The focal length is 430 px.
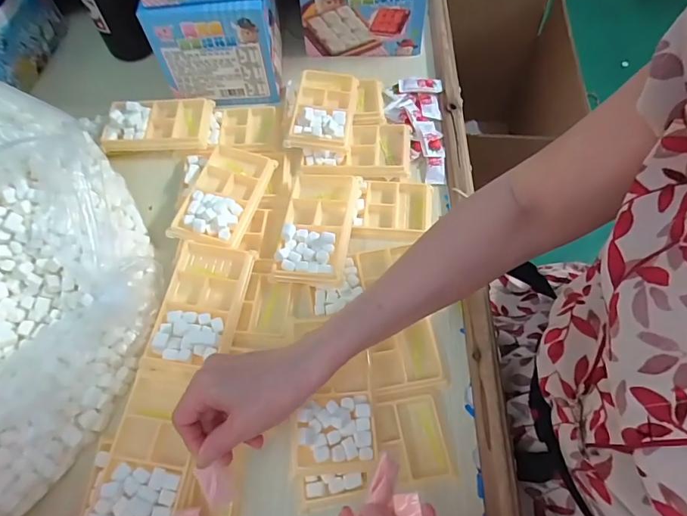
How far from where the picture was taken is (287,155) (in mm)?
543

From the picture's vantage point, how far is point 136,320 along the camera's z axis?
0.42 m

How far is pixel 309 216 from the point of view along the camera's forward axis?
502 mm

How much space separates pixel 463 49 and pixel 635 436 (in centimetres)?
122.2

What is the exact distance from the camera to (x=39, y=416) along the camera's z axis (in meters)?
0.36

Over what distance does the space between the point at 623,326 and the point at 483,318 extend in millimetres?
185

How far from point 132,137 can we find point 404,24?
39.2cm

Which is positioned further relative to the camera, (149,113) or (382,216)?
(149,113)

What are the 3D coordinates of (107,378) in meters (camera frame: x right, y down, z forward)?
(-0.219, 0.112, 0.397)

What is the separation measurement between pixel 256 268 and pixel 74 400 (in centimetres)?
20.4

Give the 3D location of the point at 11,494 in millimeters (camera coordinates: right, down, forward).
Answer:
(-260, 185, 333)

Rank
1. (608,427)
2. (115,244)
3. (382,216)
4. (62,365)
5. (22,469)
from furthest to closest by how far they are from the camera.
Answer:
(382,216)
(115,244)
(62,365)
(22,469)
(608,427)

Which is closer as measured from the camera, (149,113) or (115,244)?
(115,244)

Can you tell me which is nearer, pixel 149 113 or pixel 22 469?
pixel 22 469

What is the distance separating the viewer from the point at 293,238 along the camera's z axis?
1.518ft

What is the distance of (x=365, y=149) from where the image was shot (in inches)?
21.12

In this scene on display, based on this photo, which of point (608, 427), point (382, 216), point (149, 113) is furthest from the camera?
point (149, 113)

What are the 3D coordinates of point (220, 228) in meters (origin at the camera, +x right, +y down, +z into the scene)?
(-0.132, -0.032, 0.466)

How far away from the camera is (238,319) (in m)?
0.43

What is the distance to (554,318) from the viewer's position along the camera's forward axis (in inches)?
14.36

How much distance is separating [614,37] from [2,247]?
2009mm

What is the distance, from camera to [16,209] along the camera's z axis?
42.2 cm

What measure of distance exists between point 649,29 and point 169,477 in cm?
207.1
